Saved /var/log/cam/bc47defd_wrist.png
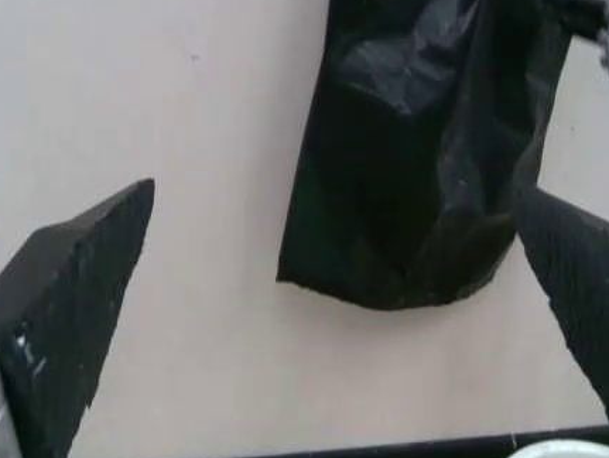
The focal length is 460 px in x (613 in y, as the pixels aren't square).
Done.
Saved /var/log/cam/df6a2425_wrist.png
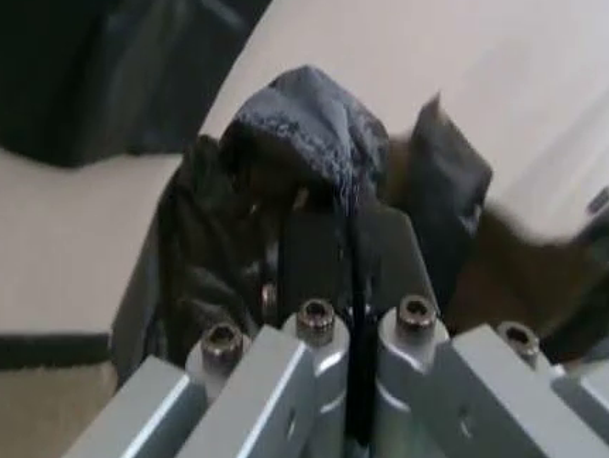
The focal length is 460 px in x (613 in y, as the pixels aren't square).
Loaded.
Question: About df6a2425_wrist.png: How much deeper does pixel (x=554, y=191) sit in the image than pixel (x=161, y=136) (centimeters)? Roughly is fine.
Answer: 101 centimetres

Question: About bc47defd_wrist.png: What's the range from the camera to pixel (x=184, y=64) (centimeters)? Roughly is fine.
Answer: 50 centimetres

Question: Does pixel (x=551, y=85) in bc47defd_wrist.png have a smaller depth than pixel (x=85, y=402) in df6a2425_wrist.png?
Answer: Yes

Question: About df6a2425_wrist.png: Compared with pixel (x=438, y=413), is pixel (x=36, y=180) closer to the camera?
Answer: No

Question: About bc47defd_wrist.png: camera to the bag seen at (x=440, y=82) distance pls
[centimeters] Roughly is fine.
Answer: 48 centimetres

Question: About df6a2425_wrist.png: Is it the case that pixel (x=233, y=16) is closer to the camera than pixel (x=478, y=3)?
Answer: Yes

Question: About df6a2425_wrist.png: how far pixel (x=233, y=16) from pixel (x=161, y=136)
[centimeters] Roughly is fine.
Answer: 11 centimetres

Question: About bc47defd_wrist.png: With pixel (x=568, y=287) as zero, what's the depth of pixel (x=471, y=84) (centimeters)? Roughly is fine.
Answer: 40 centimetres

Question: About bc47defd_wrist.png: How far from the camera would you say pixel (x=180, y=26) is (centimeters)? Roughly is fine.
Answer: 49 centimetres

